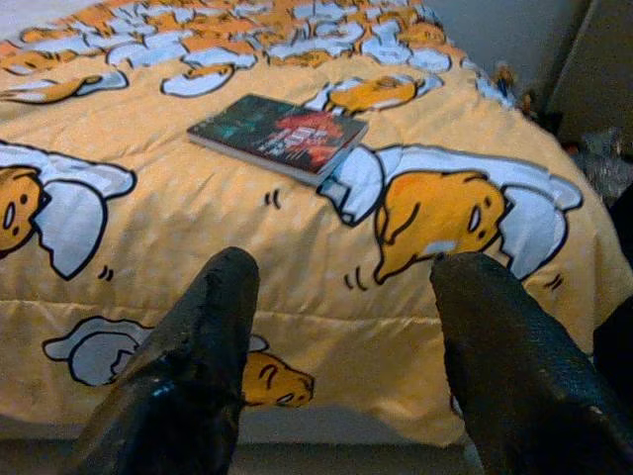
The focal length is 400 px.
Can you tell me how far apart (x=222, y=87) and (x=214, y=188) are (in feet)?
0.843

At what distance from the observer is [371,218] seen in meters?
0.459

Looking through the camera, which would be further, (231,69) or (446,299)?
(231,69)

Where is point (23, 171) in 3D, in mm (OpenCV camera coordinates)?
(-346, -77, 479)

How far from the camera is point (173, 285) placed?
465mm

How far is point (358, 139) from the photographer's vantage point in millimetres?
516

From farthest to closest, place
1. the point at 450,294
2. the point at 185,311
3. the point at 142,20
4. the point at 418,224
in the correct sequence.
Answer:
1. the point at 142,20
2. the point at 418,224
3. the point at 450,294
4. the point at 185,311

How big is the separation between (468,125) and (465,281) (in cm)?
53.4

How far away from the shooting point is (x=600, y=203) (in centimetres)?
49.6

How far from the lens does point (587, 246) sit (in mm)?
468

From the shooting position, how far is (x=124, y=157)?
49.5 centimetres

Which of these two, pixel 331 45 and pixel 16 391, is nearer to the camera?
pixel 16 391

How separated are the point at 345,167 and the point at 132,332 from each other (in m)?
0.338

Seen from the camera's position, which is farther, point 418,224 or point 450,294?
point 418,224

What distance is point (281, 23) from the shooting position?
1.009m

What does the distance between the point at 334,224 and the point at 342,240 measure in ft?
0.069

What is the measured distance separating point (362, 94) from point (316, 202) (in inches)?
9.95

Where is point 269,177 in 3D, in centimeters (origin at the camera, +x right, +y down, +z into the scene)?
(-5.2, -6.8, 47.4)

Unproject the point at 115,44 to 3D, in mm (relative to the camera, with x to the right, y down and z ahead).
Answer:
(-420, -408, 849)

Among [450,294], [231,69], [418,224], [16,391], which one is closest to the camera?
[450,294]

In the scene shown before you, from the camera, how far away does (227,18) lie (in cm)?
105.1

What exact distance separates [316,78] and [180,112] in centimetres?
23.7

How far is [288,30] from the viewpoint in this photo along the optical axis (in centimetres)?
94.3
